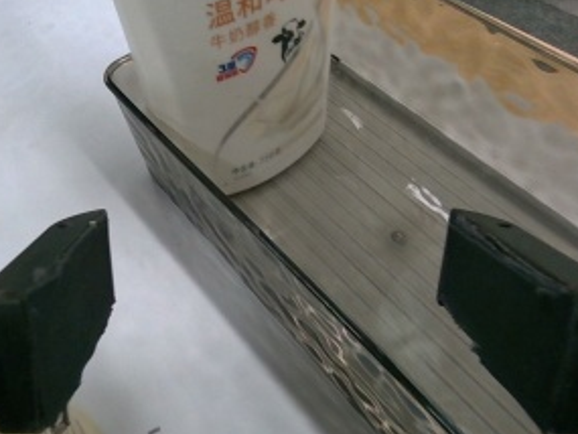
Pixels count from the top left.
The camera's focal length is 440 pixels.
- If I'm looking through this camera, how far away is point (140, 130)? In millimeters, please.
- 195 mm
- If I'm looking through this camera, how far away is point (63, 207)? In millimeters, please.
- 244 mm
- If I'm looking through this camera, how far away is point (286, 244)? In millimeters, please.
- 233 mm
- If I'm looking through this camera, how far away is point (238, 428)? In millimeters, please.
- 191 mm
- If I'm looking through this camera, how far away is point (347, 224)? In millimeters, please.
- 240 mm
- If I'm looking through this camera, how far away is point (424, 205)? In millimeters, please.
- 248 mm
